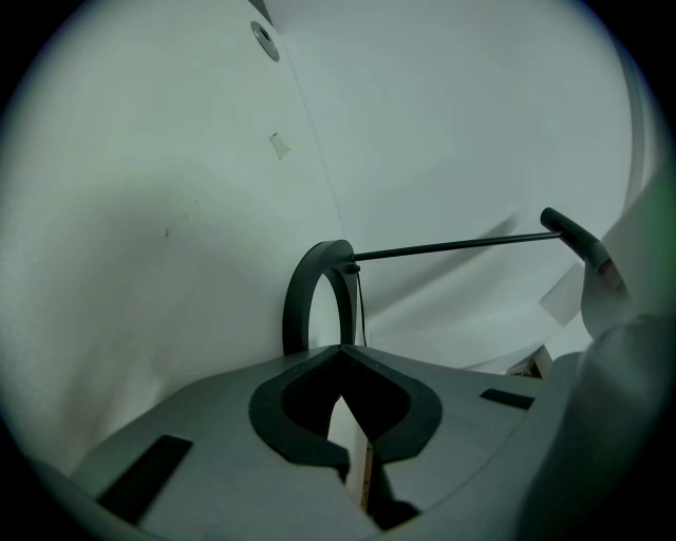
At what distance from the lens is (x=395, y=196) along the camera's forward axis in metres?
0.256

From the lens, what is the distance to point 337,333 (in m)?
0.192

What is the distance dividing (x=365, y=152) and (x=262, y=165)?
0.199m

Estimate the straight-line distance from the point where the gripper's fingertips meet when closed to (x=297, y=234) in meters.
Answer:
0.094

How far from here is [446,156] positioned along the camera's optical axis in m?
0.200

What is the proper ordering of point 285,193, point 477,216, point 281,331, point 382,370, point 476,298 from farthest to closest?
point 476,298, point 477,216, point 285,193, point 281,331, point 382,370

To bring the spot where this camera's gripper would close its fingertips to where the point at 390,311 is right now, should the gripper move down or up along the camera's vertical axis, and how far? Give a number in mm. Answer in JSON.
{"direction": "down", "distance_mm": 63}

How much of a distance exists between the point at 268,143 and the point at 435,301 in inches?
18.11

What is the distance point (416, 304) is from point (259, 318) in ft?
1.345

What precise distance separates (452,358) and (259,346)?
496mm

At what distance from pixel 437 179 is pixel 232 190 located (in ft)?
0.980

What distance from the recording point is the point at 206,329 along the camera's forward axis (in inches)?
1.93

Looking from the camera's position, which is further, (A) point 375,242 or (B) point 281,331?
(A) point 375,242

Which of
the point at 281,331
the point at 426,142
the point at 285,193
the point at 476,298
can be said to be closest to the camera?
the point at 281,331

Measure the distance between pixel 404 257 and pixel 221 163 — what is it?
328 millimetres

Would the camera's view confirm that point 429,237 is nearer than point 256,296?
No

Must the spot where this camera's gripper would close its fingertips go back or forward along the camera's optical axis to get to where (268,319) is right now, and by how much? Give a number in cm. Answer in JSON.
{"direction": "back", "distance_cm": 2.7}

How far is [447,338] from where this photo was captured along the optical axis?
0.396 m

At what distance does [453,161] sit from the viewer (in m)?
0.201

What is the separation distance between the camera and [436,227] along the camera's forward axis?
0.902 ft

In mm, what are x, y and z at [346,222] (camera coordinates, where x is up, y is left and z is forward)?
(89, -20, 299)

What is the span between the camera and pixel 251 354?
6.7cm

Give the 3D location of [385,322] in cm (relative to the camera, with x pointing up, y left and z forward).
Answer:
(-16.0, -14.4, 44.6)

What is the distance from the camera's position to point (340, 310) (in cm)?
20.4

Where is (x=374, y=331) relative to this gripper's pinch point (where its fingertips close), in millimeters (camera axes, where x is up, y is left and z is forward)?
(-144, -112, 364)

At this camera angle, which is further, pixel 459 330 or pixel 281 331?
pixel 459 330

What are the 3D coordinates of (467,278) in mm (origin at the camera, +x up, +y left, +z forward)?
(-24, -321, 325)
